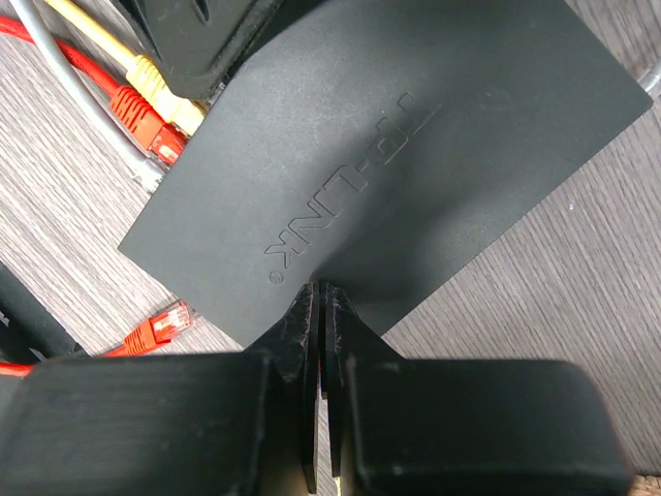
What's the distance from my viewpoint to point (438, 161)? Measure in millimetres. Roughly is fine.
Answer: 131 millimeters
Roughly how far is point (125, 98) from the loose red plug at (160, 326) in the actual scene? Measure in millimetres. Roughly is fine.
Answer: 100 millimeters
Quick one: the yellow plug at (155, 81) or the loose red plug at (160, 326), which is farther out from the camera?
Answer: The loose red plug
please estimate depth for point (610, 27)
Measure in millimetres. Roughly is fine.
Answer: 137 millimeters
